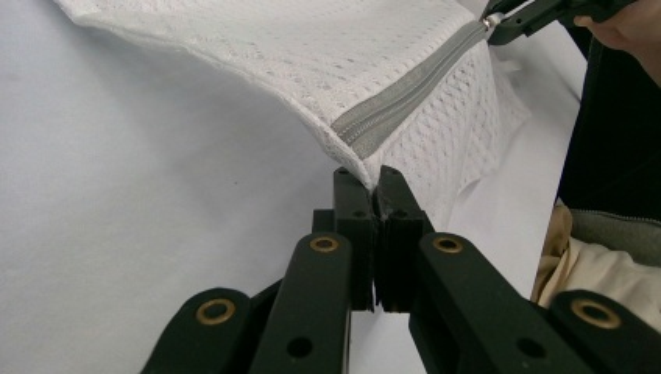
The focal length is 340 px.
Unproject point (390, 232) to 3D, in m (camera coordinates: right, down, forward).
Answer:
(0.014, 0.011, 0.081)

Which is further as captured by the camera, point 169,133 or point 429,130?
point 429,130

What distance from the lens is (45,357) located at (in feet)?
0.32

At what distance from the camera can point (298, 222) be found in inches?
5.85

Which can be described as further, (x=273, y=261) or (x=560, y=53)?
(x=560, y=53)

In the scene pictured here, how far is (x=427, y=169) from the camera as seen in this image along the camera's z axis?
15.9 centimetres

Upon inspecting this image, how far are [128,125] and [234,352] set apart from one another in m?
0.11

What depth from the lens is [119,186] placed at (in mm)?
118

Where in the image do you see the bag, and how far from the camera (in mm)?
(367, 167), 106 mm

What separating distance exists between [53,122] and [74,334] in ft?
0.23

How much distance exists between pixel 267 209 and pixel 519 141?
0.759 feet

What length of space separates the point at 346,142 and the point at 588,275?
0.40 meters

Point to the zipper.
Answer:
[406,89]

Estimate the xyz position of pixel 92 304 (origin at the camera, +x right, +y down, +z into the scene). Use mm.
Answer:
(-74, 37, 105)

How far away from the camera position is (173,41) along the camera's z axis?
117 mm

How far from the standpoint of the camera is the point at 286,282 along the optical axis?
0.06m

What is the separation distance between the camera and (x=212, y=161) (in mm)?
138

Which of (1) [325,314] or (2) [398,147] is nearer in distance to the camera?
(1) [325,314]

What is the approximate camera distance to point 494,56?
0.30m
